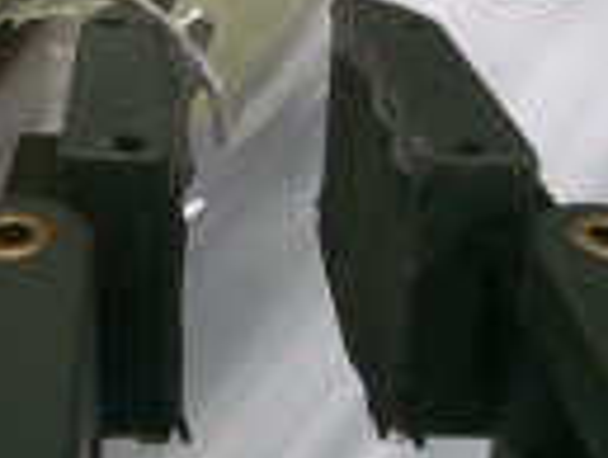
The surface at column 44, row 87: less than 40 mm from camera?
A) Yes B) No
B) No
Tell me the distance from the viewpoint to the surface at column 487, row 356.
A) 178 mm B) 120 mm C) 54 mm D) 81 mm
D) 81 mm
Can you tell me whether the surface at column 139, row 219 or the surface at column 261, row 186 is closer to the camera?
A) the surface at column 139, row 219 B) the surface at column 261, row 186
A) the surface at column 139, row 219
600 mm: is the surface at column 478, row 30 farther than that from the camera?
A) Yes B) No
B) No
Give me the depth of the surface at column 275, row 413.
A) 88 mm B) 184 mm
B) 184 mm
